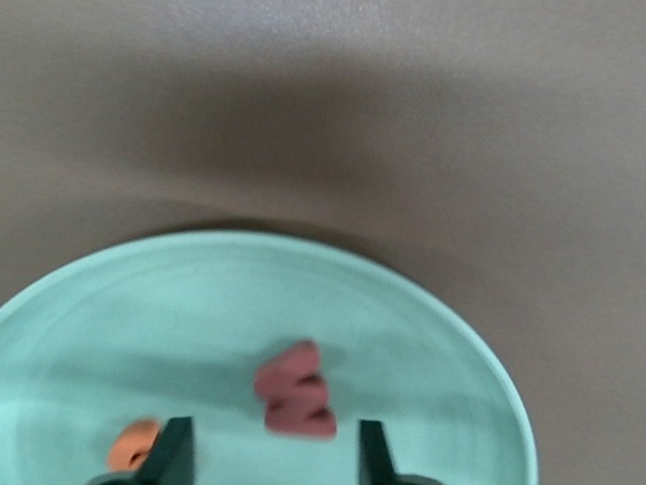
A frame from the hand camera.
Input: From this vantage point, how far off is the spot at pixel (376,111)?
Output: 15.9 centimeters
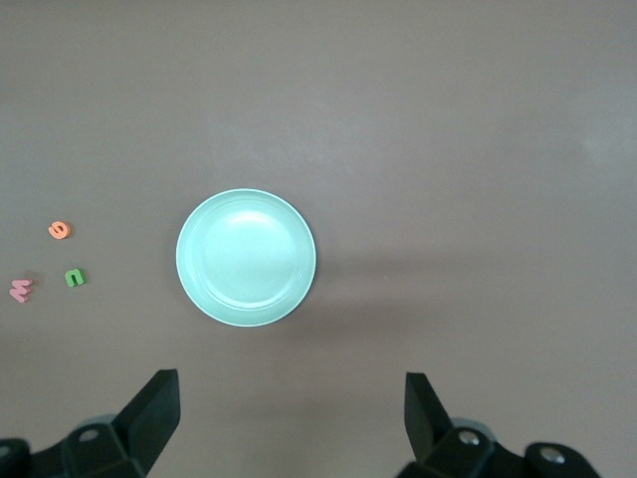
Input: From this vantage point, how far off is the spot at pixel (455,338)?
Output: 58.0 centimeters
